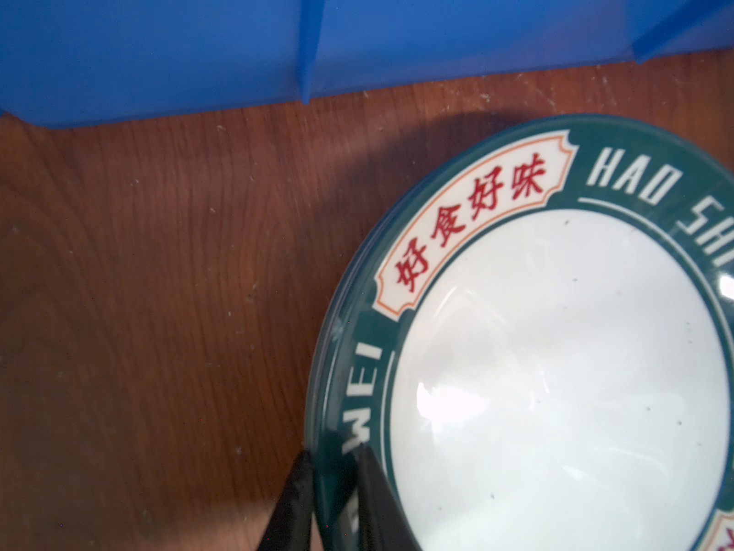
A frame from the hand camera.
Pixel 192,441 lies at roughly 0.106 m from the camera.
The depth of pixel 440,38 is 0.106 m.
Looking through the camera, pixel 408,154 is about 0.131 m away.
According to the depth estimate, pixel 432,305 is 0.111 m from the camera.
